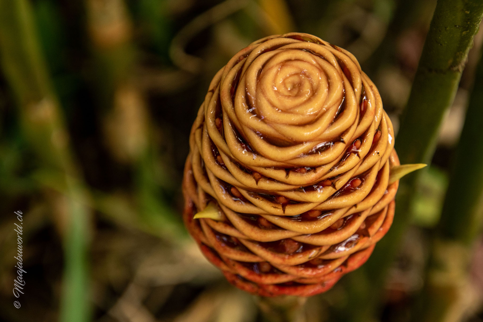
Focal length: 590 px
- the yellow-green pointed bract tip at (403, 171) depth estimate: 19.5 cm
